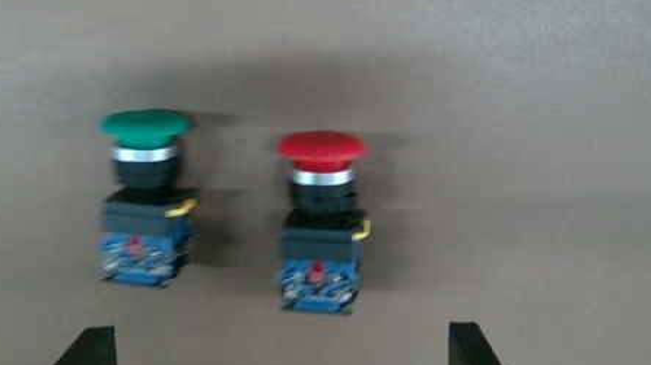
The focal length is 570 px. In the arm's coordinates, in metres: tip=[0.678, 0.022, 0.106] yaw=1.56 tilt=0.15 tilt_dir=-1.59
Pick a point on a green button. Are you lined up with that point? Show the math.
Green button: pixel (146, 197)
Where the gripper would land: (323, 240)
Gap right in the image: about -0.084 m
Gap up in the image: about 0.016 m
Image right, in the arm's axes = (cos(yaw), sin(yaw)) = (cos(1.56), sin(1.56)) = (0.011, 1.000)
Image up, in the arm's axes = (-sin(yaw), cos(yaw)) = (-1.000, 0.011)
Move = gap right * image right + gap up * image up = -0.084 * (0.011, 1.000) + 0.016 * (-1.000, 0.011) = (-0.017, -0.084) m
New position = tip + move = (0.678, 0.022) + (-0.017, -0.084) = (0.661, -0.062) m
Distance to move = sqrt((-0.017)^2 + (-0.084)^2) = 0.086 m
Lined up (within 0.02 m)? 0.086 >= 0.02, so no
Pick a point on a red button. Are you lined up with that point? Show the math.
Red button: pixel (320, 222)
Where the gripper would land: (323, 240)
Gap right in the image: about -0.002 m
Gap up in the image: about 0.007 m
Image right, in the arm's axes = (cos(yaw), sin(yaw)) = (cos(1.56), sin(1.56)) = (0.011, 1.000)
Image up, in the arm's axes = (-sin(yaw), cos(yaw)) = (-1.000, 0.011)
Move = gap right * image right + gap up * image up = -0.002 * (0.011, 1.000) + 0.007 * (-1.000, 0.011) = (-0.007, -0.002) m
New position = tip + move = (0.678, 0.022) + (-0.007, -0.002) = (0.671, 0.020) m
Distance to move = sqrt((-0.007)^2 + (-0.002)^2) = 0.007 m
Lined up (within 0.02 m)? 0.007 < 0.02, so yes
